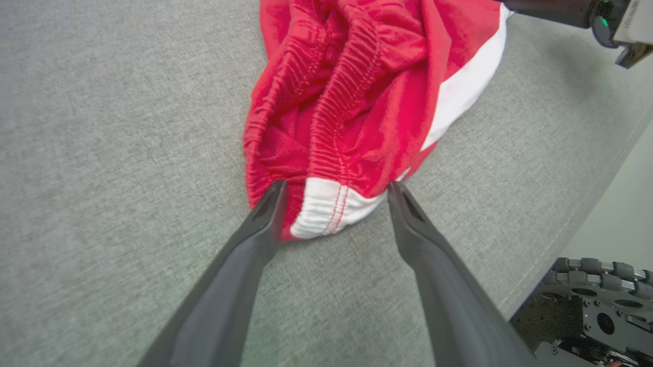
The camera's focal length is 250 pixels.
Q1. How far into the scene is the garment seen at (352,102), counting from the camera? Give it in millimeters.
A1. 112 mm

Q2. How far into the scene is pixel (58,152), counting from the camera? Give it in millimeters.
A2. 96 mm

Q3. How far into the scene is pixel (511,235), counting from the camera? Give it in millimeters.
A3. 118 mm

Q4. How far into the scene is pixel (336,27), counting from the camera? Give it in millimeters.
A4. 116 mm

